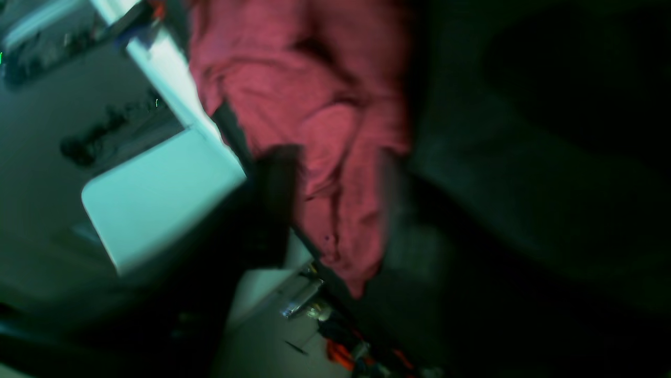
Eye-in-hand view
Operator: Between the point at x=274, y=138 and the point at x=236, y=24, what's the distance?
[1] 9.9 cm [2] 15.4 cm
Robot: 2
Operator: Between the point at x=110, y=85 and the point at x=311, y=132, what's the distance?
[1] 453.1 cm [2] 230.9 cm
Robot: 2
Operator: Between the point at x=469, y=91 and the point at x=331, y=31, what's the distance?
[1] 9.2 cm [2] 6.4 cm
Robot: 1
Operator: Compute the depth of the point at x=110, y=85 in camera coordinates.
[1] 125.0 cm [2] 81.4 cm [3] 191.9 cm
Robot: 3
Operator: What is the depth value of the point at x=236, y=24?
[1] 273.2 cm [2] 56.8 cm [3] 25.9 cm [4] 124.6 cm
Robot: 3
Operator: Can you tell how much farther the camera is from the point at x=274, y=138 than from the point at x=311, y=132?
[1] 5.2 cm [2] 10.7 cm [3] 7.4 cm
Robot: 2
Operator: what depth is the point at x=469, y=91 at
[1] 6.0 cm [2] 13.1 cm
Robot: 2
